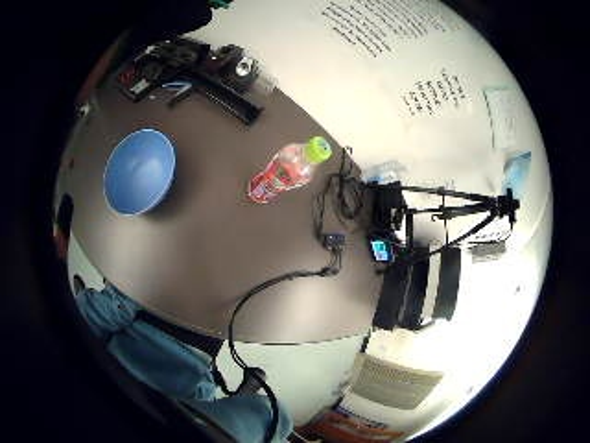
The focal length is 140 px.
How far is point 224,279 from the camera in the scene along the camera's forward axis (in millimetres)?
250

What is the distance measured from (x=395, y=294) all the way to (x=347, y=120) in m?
0.882

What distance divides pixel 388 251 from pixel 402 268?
258 millimetres

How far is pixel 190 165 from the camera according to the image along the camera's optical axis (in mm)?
236

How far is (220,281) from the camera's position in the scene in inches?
9.64

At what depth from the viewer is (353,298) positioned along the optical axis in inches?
18.93

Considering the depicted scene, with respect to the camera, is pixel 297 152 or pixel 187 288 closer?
pixel 297 152

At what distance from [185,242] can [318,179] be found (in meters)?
0.392

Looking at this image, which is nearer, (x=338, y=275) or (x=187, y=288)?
(x=187, y=288)

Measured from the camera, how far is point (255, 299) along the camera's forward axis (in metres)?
0.283

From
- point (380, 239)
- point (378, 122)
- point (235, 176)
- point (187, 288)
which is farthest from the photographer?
point (380, 239)

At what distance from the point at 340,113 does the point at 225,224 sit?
0.509m

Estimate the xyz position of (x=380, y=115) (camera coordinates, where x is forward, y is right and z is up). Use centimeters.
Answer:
(36.0, 27.3, 32.9)

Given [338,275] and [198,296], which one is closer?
[198,296]

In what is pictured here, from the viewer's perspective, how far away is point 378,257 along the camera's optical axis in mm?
541

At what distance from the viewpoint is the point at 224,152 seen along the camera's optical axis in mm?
283

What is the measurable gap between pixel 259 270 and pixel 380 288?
0.685m

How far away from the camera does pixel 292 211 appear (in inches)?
14.60

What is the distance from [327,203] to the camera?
17.82 inches

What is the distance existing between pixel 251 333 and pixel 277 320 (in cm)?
7.5

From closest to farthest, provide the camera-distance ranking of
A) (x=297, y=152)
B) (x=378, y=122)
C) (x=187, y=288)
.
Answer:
(x=297, y=152), (x=187, y=288), (x=378, y=122)

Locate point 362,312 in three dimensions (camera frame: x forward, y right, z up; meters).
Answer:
(0.515, 0.288, -0.457)

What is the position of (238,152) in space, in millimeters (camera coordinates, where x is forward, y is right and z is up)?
(304, -147, 148)
